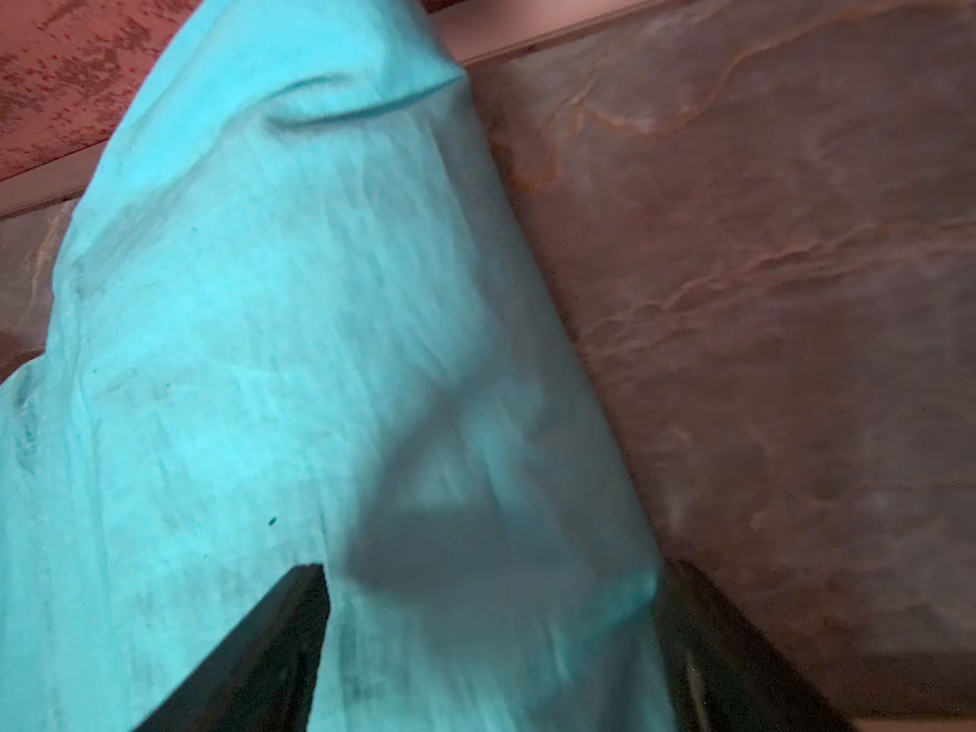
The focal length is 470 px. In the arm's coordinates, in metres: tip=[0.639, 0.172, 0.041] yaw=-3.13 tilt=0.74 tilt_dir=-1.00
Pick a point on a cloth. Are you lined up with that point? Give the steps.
Cloth: pixel (306, 386)
Where the gripper would land if lowered vertically: (527, 563)
Gap right in the image ≈ -0.039 m
Gap up in the image ≈ 0.038 m
Image right, in the arm's axes = (cos(yaw), sin(yaw)) = (cos(-3.13), sin(-3.13)) = (-1.000, -0.012)
Image up, in the arm's axes = (-sin(yaw), cos(yaw)) = (0.012, -1.000)
Move = gap right × image right + gap up × image up = -0.039 × (-1.000, -0.012) + 0.038 × (0.012, -1.000) = (0.039, -0.038) m
Goal = tip + move = (0.639, 0.172) + (0.039, -0.038) = (0.678, 0.134) m
Length of the move = √(0.039² + (-0.038)²) = 0.054 m
Lined up (within 0.02 m)? 0.054 ≥ 0.02, so no
